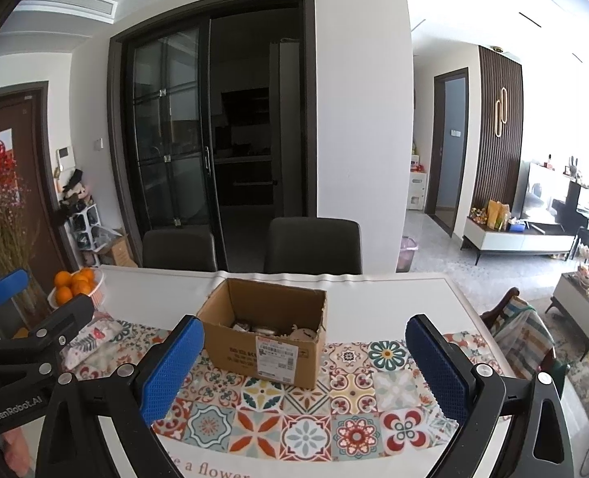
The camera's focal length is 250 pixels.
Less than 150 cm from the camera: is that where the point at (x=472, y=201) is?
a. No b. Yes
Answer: a
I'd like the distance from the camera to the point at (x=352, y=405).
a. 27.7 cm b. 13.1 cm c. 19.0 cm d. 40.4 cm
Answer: d
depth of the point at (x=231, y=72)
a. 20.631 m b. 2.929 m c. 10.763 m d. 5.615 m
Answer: b
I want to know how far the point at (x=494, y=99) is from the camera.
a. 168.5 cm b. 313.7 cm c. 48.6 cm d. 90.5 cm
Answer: a
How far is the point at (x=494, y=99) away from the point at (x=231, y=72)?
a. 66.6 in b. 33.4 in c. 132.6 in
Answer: c
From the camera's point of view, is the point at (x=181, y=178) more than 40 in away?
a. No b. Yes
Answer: b
